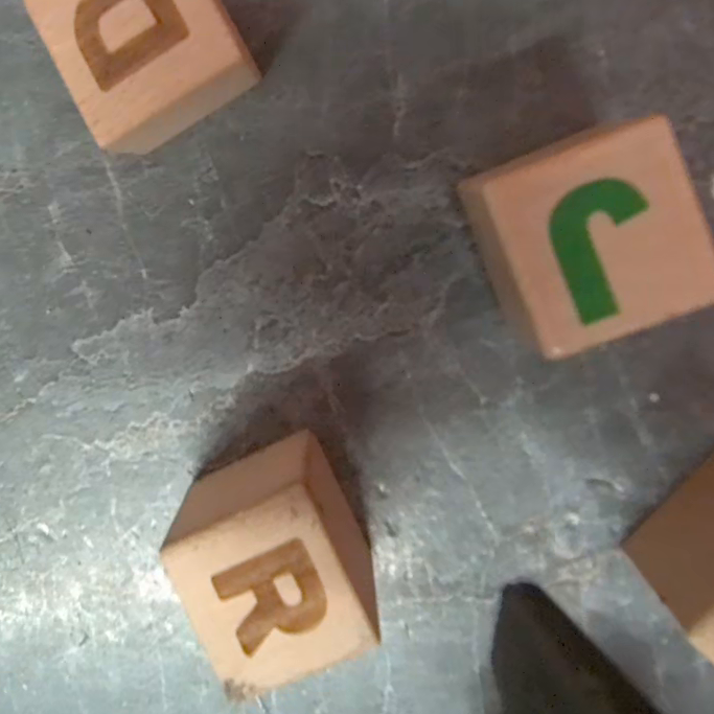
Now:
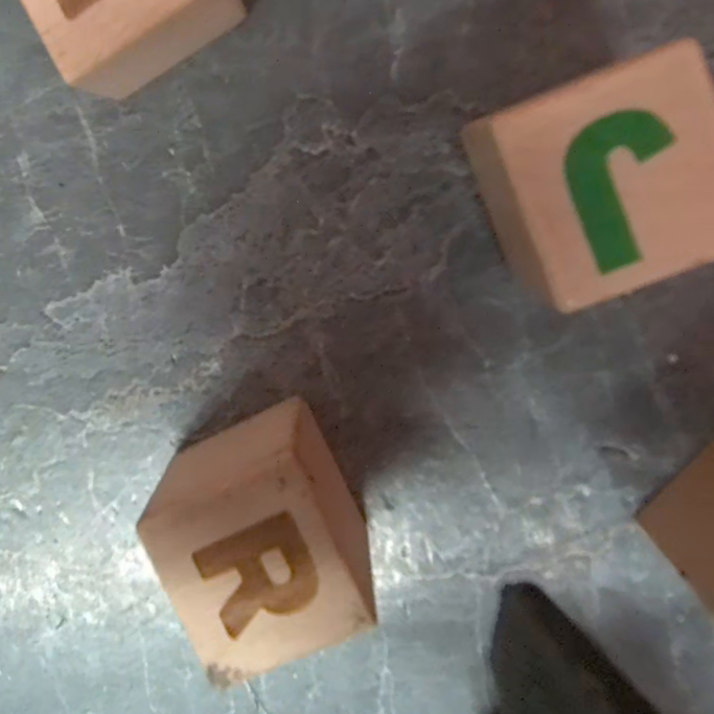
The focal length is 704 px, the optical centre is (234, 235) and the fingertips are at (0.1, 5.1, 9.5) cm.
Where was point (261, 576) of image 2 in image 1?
[275, 598]
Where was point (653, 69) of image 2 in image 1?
[628, 142]
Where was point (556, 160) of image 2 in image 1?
[541, 221]
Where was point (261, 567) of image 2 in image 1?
[275, 589]
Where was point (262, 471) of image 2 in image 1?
[275, 500]
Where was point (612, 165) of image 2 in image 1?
[591, 228]
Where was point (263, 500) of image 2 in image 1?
[276, 527]
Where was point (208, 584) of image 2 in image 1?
[225, 605]
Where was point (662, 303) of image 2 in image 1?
[643, 346]
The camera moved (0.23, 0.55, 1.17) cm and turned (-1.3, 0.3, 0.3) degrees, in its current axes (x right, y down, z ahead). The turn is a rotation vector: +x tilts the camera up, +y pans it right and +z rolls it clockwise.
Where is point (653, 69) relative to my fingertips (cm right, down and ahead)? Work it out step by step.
In image 1: (628, 142)
Lens distortion: small
Corrected for the turn = (628, 142) rotated by (1.3, -0.3, -0.3) degrees = (624, 124)
Parallax in y = 124 - 69 = 55 px
Pixels from centre = 124 - 235 = -111 px
Depth = (focal length * move down - pixels from centre * move ahead) / parallax = (704 * 0.55 - (-111) * 1.17) / 55 = (387.2 - (-129.87)) / 55 = 517.07 / 55 = 9.4 cm
Right of the camera = (x - centre x) * depth / focal length = (653 - 234) * 9.4 / 704 = 5.6 cm
Down from the camera = (y - centre y) * depth / focal length = (69 - 235) * 9.4 / 704 = -2.2 cm
Offset = (right, down, depth) - fingertips = (5.6, -2.2, 9.4) - (0.1, 5.1, 9.5) = (5.5, -7.3, -0.1) cm
Between the fingers? no
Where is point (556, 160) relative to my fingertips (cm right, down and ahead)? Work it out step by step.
In image 1: (541, 221)
Lens distortion: small
Corrected for the turn = (541, 221) rotated by (1.3, -0.3, -0.3) degrees = (537, 203)
Parallax in y = 203 - 160 = 43 px
Pixels from centre = 203 - 235 = -32 px
Depth = (focal length * move down - pixels from centre * move ahead) / parallax = (704 * 0.55 - (-32) * 1.17) / 43 = (387.2 - (-37.44)) / 43 = 424.64 / 43 = 9.9 cm
Right of the camera = (x - centre x) * depth / focal length = (556 - 234) * 9.9 / 704 = 4.5 cm
Down from the camera = (y - centre y) * depth / focal length = (160 - 235) * 9.9 / 704 = -1.1 cm
Offset = (right, down, depth) - fingertips = (4.5, -1.1, 9.9) - (0.1, 5.1, 9.5) = (4.4, -6.2, 0.4) cm
Between the fingers? no
